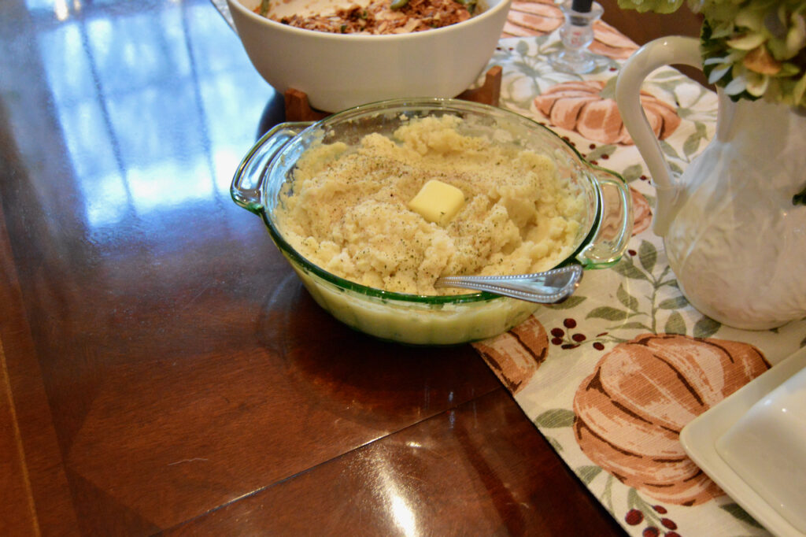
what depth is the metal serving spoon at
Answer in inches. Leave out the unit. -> 19.3
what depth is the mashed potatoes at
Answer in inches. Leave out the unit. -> 22.7
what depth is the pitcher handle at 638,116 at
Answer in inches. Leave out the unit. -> 21.3
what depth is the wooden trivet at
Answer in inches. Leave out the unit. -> 30.2
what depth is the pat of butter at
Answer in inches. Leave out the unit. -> 23.7
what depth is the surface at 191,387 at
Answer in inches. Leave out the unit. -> 21.5
